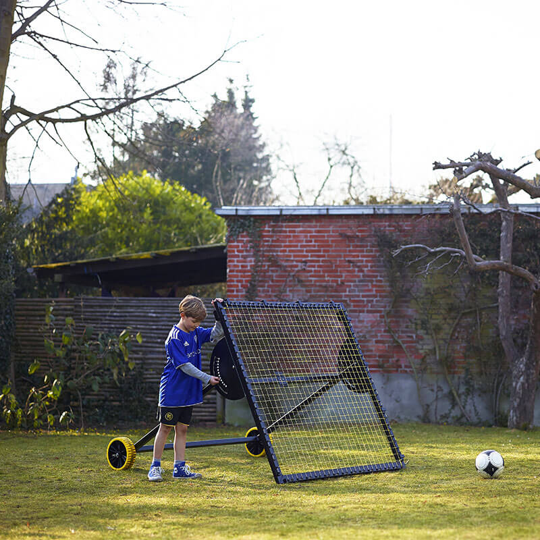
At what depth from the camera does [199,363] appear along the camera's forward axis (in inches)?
253

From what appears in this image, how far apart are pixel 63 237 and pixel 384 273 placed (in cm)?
899

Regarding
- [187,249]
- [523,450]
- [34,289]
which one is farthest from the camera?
[34,289]

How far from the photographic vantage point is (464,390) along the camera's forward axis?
33.8 ft

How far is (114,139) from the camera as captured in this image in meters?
11.2

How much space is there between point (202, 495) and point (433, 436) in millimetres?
4431

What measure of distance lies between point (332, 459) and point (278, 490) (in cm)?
155

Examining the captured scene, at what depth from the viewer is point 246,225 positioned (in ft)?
35.1

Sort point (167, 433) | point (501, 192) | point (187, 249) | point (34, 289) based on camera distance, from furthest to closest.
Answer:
1. point (34, 289)
2. point (187, 249)
3. point (501, 192)
4. point (167, 433)

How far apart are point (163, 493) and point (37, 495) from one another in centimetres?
96

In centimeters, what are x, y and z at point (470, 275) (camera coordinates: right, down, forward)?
(297, 8, 1043)

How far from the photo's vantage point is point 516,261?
10.3 metres

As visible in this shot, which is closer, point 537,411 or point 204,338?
point 204,338

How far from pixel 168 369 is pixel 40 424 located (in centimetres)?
452

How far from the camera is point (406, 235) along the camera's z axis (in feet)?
34.7

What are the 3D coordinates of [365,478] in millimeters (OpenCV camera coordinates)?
(795, 1734, 5867)

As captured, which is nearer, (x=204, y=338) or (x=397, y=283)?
(x=204, y=338)

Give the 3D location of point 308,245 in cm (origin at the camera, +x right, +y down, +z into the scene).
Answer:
(59, -37, 1064)

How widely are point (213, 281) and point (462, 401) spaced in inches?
256

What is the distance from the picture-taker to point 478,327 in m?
10.3

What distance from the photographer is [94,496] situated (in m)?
5.24

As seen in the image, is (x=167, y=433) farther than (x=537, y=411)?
No

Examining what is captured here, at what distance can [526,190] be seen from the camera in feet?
22.7
